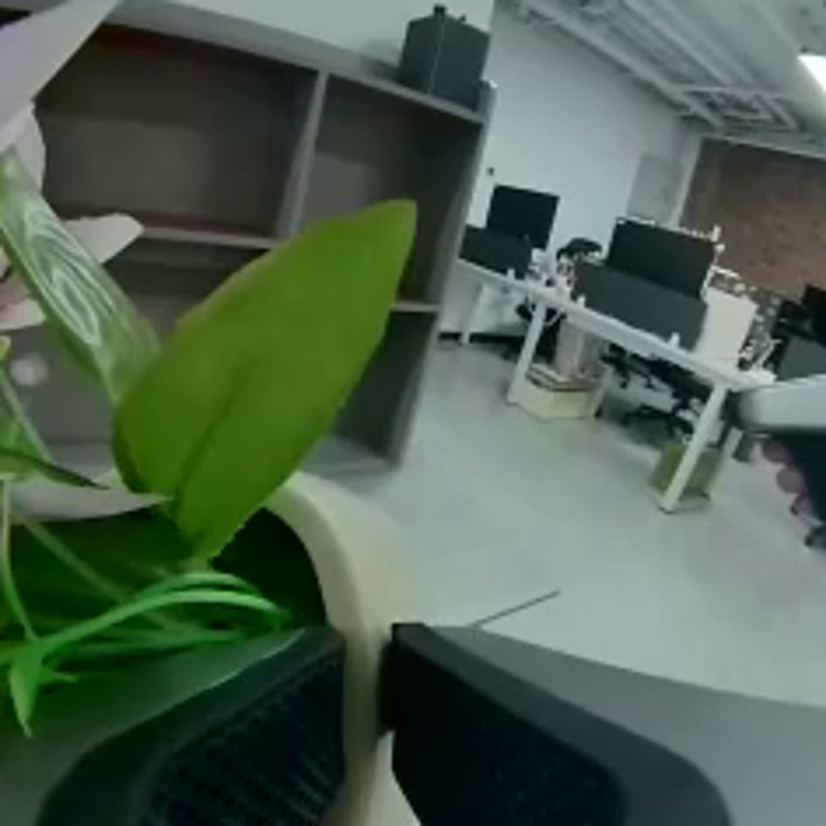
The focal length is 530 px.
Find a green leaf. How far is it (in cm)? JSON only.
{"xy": [257, 376], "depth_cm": 10.2}
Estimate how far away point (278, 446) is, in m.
0.103
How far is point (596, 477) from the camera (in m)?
2.479
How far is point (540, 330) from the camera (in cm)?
303.2
